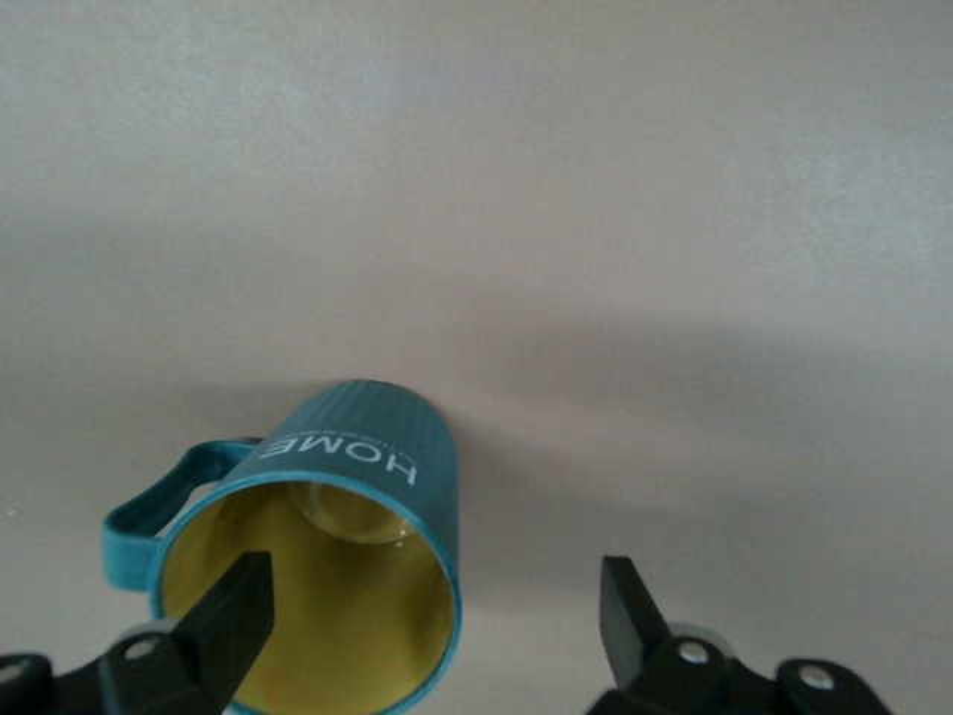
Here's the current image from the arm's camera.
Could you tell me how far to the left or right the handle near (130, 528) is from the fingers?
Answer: 90 millimetres left.
